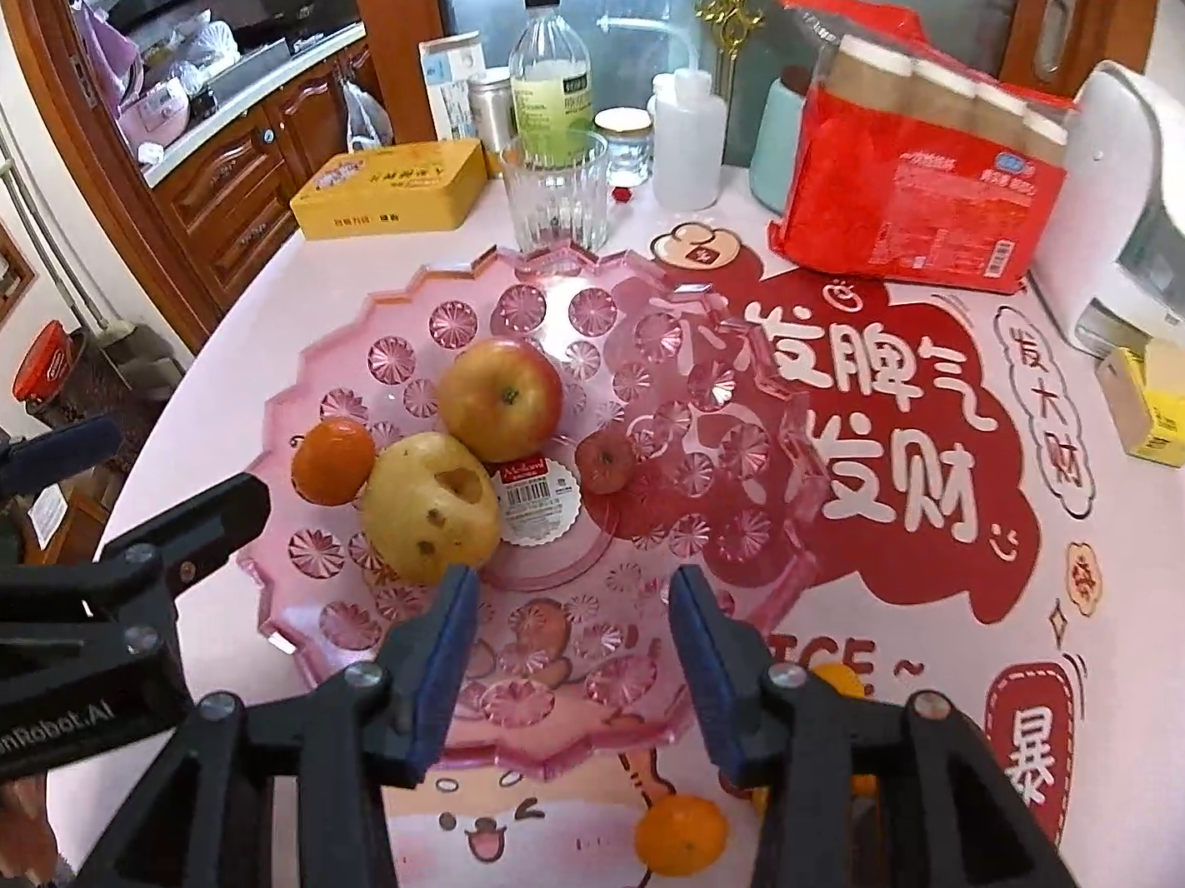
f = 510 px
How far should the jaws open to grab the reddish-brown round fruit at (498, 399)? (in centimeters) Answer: 6.2 cm.
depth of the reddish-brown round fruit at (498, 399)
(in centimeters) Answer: 24.8 cm.
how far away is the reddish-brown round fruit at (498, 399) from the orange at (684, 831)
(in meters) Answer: 0.216 m.
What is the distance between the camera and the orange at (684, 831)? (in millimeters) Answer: 160 mm.
